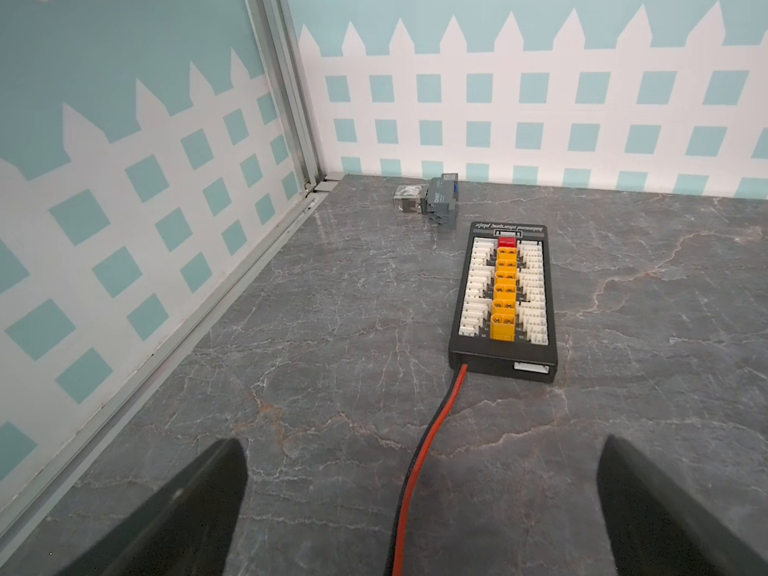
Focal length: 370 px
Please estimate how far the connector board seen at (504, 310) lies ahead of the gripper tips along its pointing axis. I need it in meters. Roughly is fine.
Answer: 0.14 meters
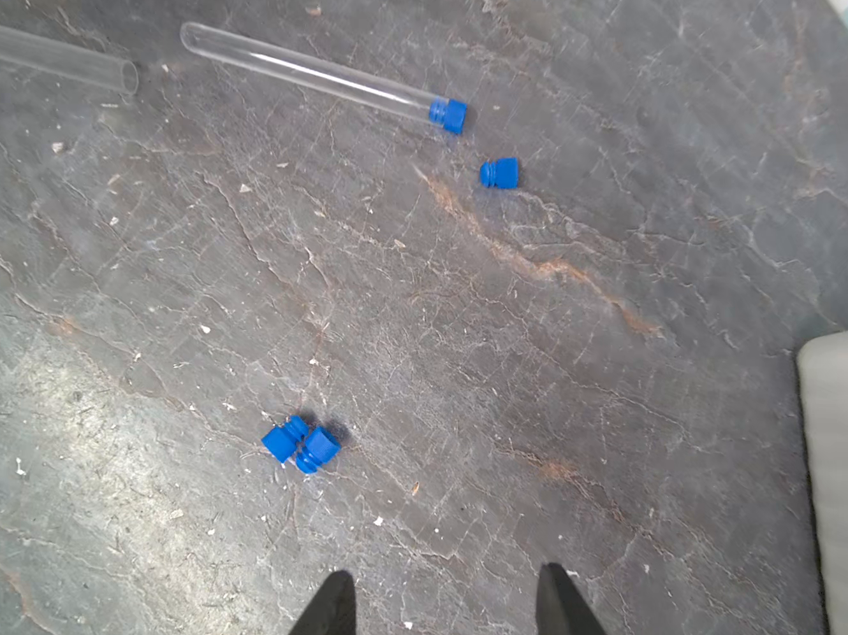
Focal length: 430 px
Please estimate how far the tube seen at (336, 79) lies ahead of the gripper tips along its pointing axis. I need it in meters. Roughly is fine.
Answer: 0.23 meters
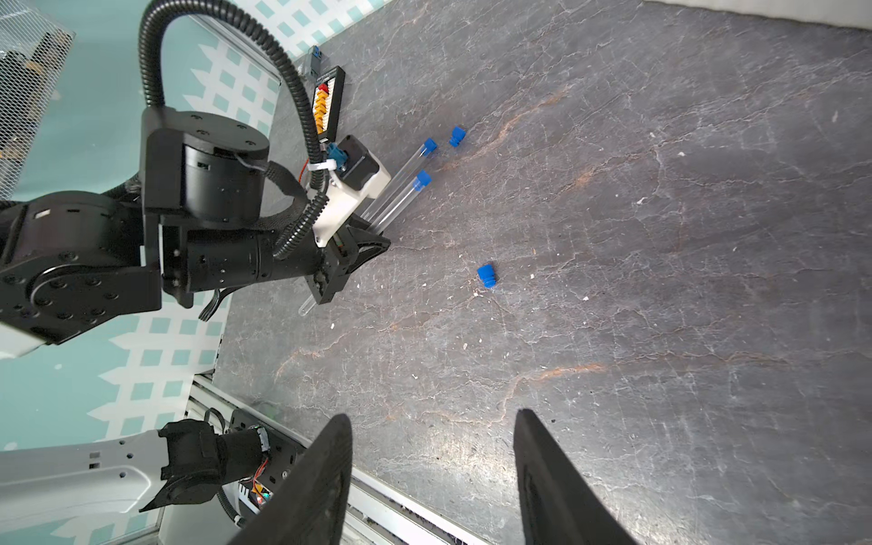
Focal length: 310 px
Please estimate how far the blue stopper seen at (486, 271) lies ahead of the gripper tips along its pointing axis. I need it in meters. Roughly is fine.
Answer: 0.23 meters
